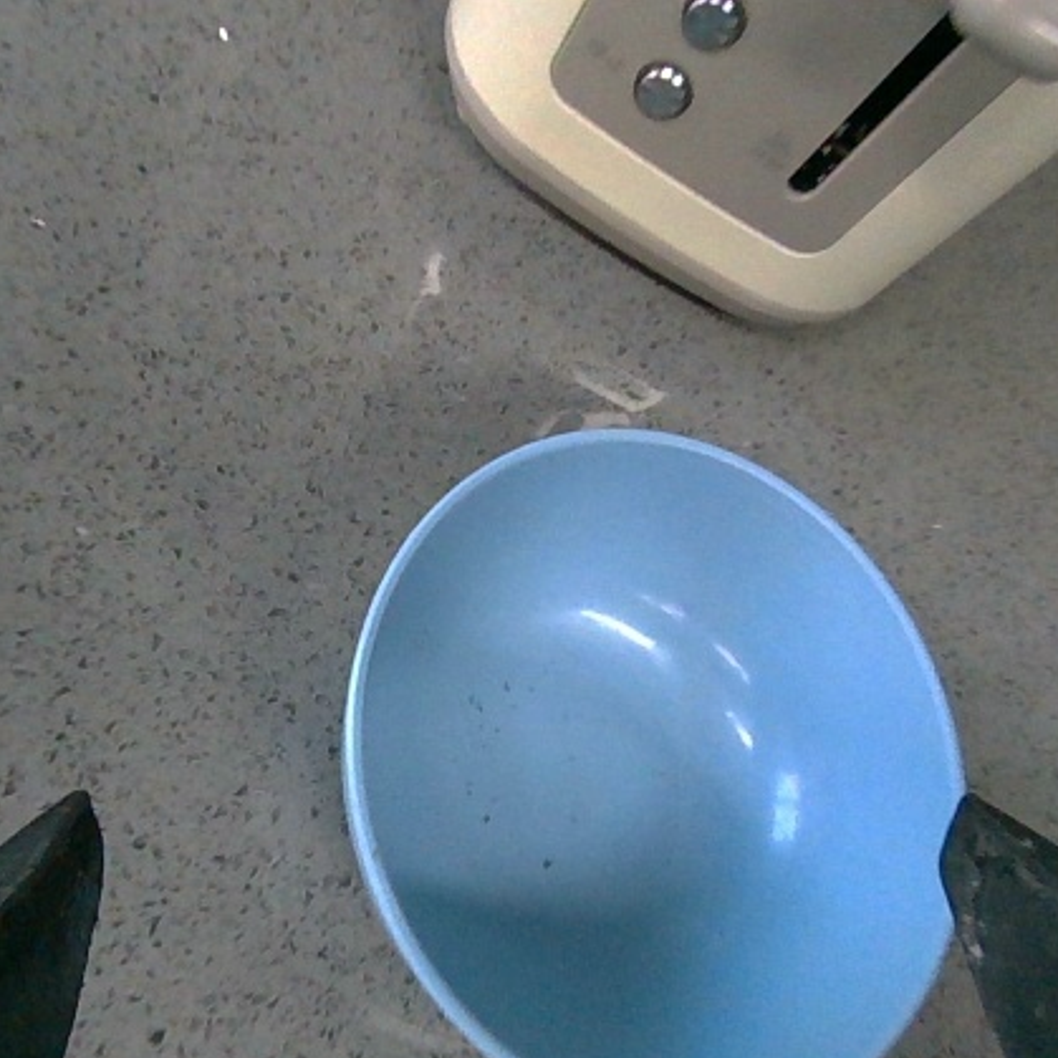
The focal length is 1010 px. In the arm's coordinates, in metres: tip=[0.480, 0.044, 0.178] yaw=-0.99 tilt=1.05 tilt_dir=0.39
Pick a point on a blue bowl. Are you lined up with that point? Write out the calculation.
Blue bowl: pixel (657, 773)
Where the gripper would land, going straight down: (259, 995)
Gap right in the image ~ 0.091 m
Gap up in the image ~ 0.055 m
Image right, in the arm's axes = (cos(yaw), sin(yaw)) = (cos(-0.99), sin(-0.99)) = (0.549, -0.836)
Image up, in the arm's axes = (-sin(yaw), cos(yaw)) = (0.836, 0.549)
Move = gap right * image right + gap up * image up = 0.091 * (0.549, -0.836) + 0.055 * (0.836, 0.549) = (0.096, -0.046) m
Target = tip + move = (0.480, 0.044) + (0.096, -0.046) = (0.576, -0.002) m
Distance to move = sqrt(0.096**2 + (-0.046)**2) = 0.106 m
Lined up (within 0.02 m)? 0.106 >= 0.02, so no
